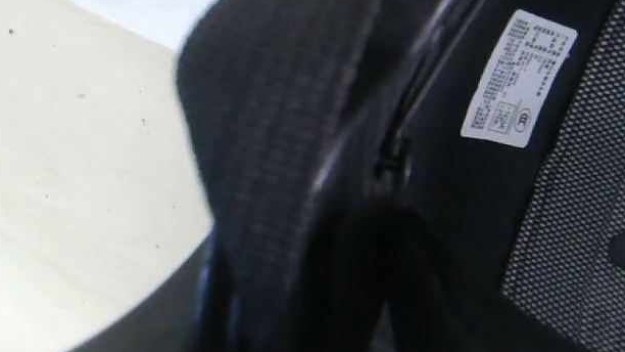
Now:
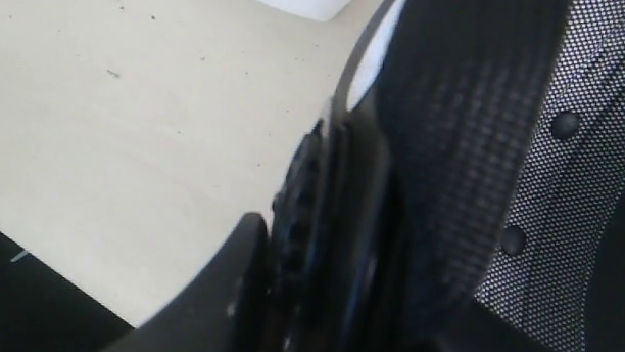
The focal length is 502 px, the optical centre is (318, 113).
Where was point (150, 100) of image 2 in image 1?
[8, 148]
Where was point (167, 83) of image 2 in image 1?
[32, 125]
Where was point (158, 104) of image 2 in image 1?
[20, 155]
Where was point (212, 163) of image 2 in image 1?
[98, 242]
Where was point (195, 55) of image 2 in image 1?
[72, 87]
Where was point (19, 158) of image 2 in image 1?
out of view
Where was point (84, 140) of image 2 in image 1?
out of view
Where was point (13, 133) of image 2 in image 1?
out of view
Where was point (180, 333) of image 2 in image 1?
on the gripper
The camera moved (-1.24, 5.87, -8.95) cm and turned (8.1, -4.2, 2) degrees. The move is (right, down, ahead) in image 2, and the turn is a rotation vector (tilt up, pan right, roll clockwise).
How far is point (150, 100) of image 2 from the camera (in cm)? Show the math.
Same point in image 1: (8, 148)
Lens distortion: small
Corrected for the turn = (8, 148) rotated by (-8.1, 4.2, -2) degrees = (53, 228)
Disparity in y = 228 - 100 = 128 px
Pixels from centre = 228 - 113 = 115 px
Depth = (focal length × move down - pixels from centre × move ahead) / disparity = (502 × 5.87 - 115 × (-8.95)) / 128 = (2946.74 - (-1029.25)) / 128 = 3975.99 / 128 = 31.1 cm
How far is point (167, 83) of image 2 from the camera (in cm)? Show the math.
Same point in image 1: (32, 125)
Lens distortion: small
Corrected for the turn = (32, 125) rotated by (-8.1, 4.2, -2) degrees = (77, 204)
Disparity in y = 204 - 83 = 121 px
Pixels from centre = 204 - 113 = 91 px
Depth = (focal length × move down - pixels from centre × move ahead) / disparity = (502 × 5.87 - 91 × (-8.95)) / 121 = (2946.74 - (-814.45)) / 121 = 3761.19 / 121 = 31.1 cm
